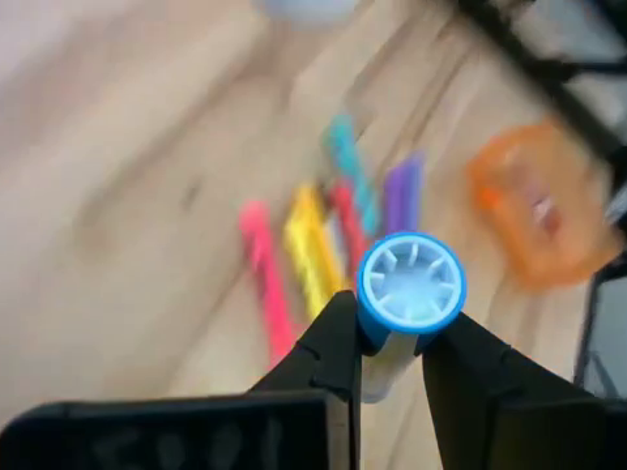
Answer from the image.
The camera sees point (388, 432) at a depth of 34.9cm.
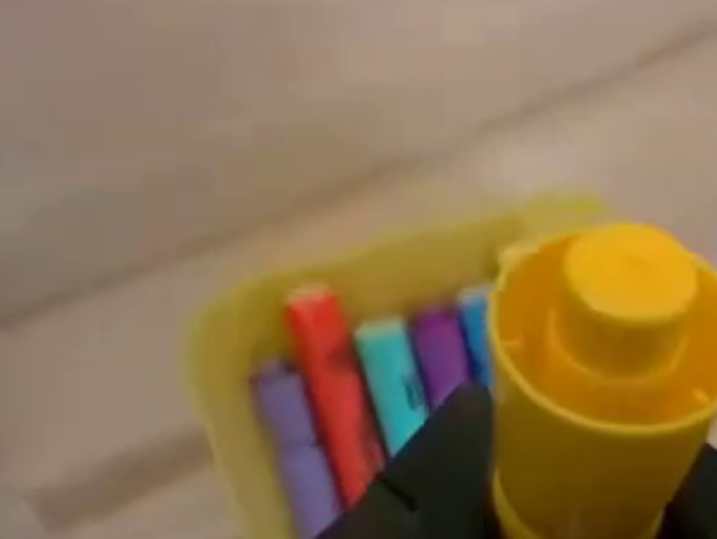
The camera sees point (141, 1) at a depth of 25.3cm.
